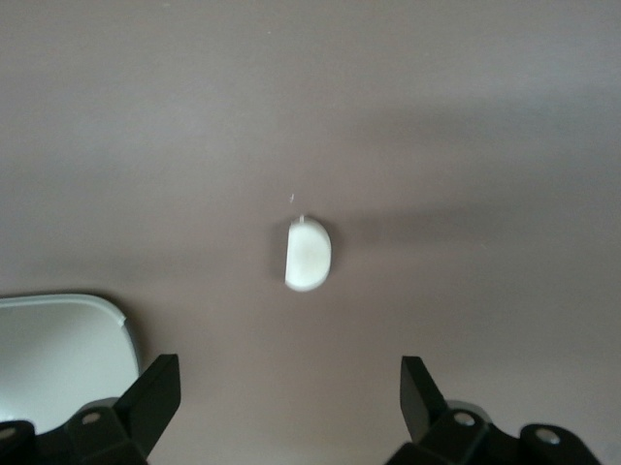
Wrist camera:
Q: Determine whether pixel (318, 418) is located at a distance greater than 20 centimeters from the camera. Return a boolean.
A: True
Q: Is pixel (227, 359) set back farther from the camera than pixel (315, 256)? Return a boolean.
A: True
Q: Please verify whether the lens is less than 60 centimeters from the bun at (308, 255). Return a boolean.
A: True
Q: camera to pixel (251, 248) distance pls
(Unit: centimeters) Tell me briefly.
A: About 38.1 centimeters from the camera.
Q: Can you tell how far the tray at (58, 354) is from the camera? (Unit: centimeters) Tell me briefly.
A: Looks like 36.2 centimeters.
Q: Quick one: depth of pixel (61, 307)? (Unit: centimeters) Answer in a sentence.
A: I'd say 37.3 centimeters.
Q: Find the depth of pixel (359, 339). (Unit: centimeters) Tell me briefly.
A: 40.9 centimeters, roughly.
